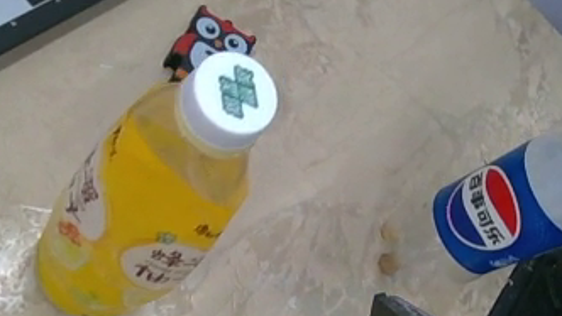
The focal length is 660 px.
Seen from the camera, in which direction would pushing the white cap at column 229, row 95 sideways first bring it nearer to the yellow bottle at column 139, row 217: right or left?
(A) left
(B) right
(A) left
Looking from the camera, where would a wedge on the white cap at column 229, row 95 stop it from drifting sideways into the yellow bottle at column 139, row 217, right or left?
(A) right
(B) left
(B) left
Reading the photo row by row from the bottom, which of the yellow bottle at column 139, row 217 or the white cap at column 229, row 95 would you reach first?
(A) the yellow bottle
(B) the white cap
(A) the yellow bottle
